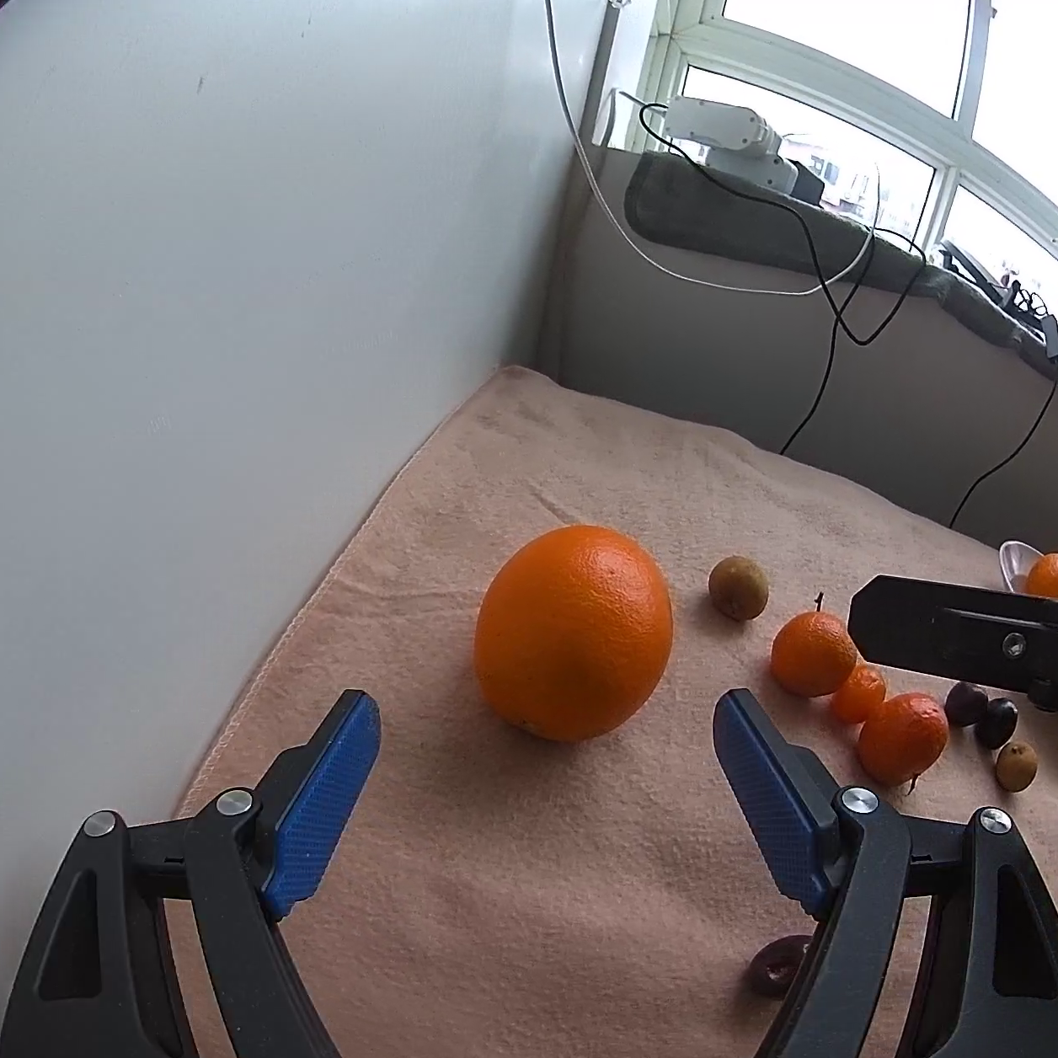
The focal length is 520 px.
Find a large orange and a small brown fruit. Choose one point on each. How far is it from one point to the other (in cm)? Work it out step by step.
Large orange: at (573, 642), depth ≈ 14.1 cm
Small brown fruit: at (736, 585), depth ≈ 21.6 cm
Gap across the image ≈ 7.7 cm
Depth gap = 21.6 - 14.1 = 7.5 cm
Distance = sqrt(gap across the image^2 + depth gap^2) = sqrt(7.7^2 + 7.5^2) = 10.7 cm
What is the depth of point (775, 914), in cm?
12.7
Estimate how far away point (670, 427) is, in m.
0.343
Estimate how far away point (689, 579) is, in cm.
24.1
